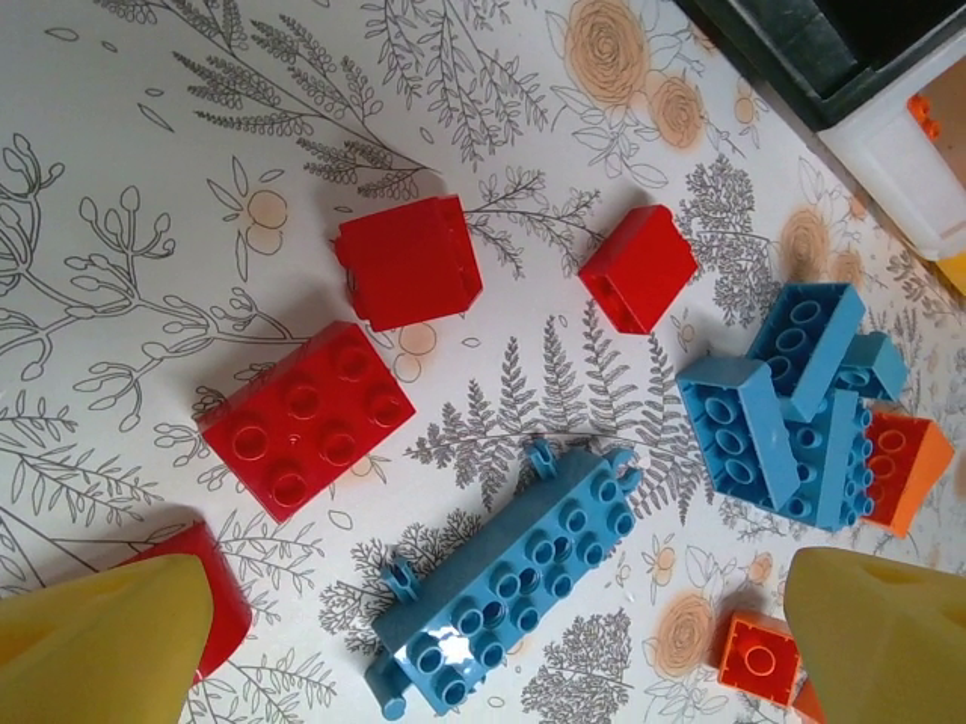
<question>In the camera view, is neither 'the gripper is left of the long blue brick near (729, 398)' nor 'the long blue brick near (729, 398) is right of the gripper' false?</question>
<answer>yes</answer>
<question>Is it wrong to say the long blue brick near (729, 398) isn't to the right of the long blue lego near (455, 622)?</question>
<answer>yes</answer>
